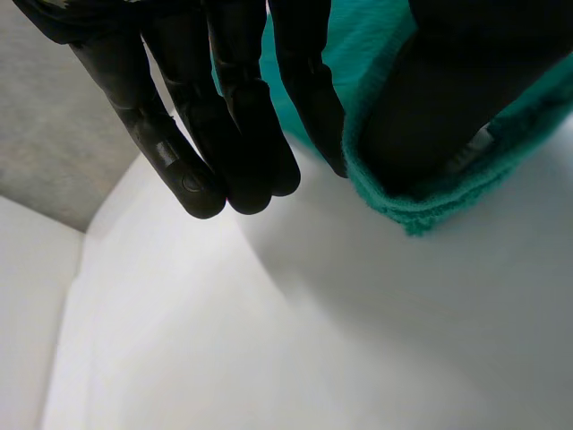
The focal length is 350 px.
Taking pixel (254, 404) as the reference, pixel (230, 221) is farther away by 93 millimeters.
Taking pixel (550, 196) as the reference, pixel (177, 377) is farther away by 84 millimeters.
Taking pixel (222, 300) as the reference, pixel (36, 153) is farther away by 307 millimeters.
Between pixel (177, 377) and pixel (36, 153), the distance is 476 millimeters.
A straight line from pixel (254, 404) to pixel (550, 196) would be 138 millimeters long.
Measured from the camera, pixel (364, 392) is 121 millimeters away.
